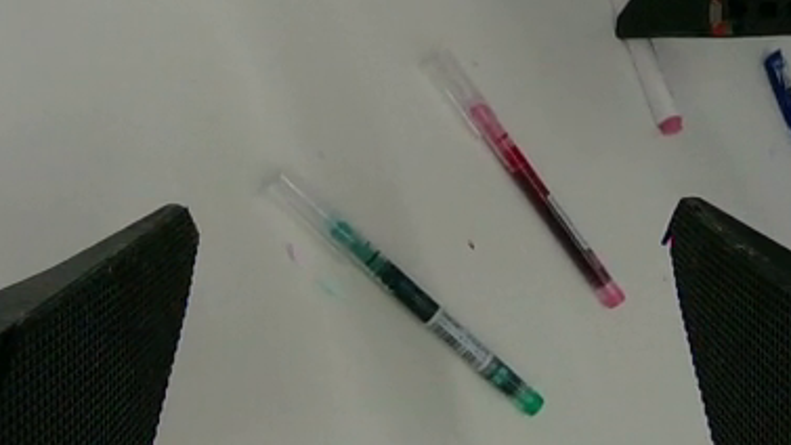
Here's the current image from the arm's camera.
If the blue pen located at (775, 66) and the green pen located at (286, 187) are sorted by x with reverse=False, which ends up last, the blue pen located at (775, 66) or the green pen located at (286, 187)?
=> the blue pen
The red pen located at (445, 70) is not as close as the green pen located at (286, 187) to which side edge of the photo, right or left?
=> left
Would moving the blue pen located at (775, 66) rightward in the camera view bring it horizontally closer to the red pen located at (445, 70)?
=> no
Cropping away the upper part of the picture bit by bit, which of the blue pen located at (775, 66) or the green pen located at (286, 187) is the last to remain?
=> the green pen
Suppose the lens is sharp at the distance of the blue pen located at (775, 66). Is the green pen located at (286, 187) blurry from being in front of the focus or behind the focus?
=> in front of the focus
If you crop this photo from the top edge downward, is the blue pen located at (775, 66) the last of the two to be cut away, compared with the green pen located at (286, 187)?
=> no
